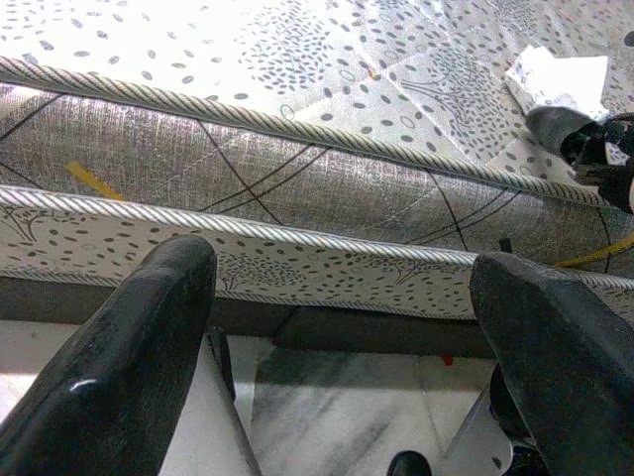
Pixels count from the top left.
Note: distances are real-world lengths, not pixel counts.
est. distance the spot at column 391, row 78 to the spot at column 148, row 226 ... 190 millimetres.
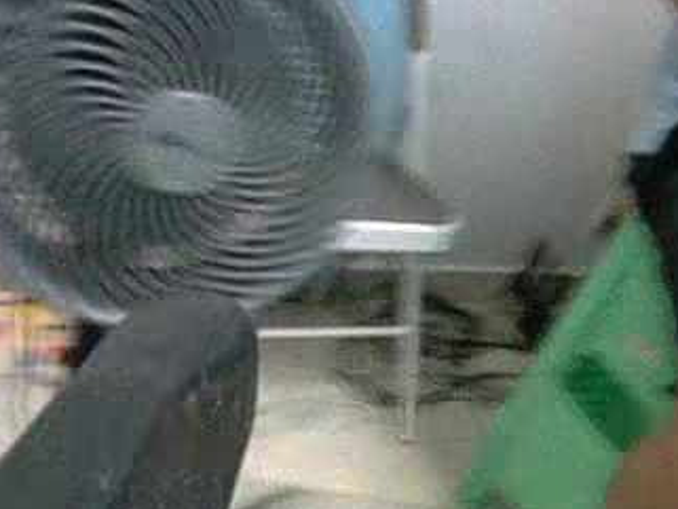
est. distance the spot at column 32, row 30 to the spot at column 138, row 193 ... 106 millimetres.
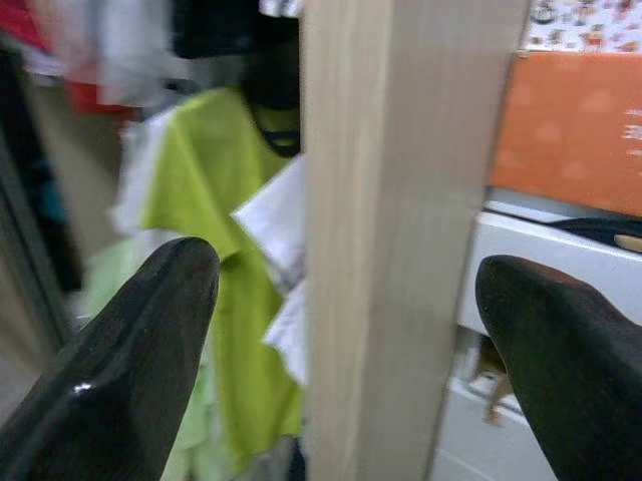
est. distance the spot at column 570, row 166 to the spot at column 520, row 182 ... 43 millimetres.
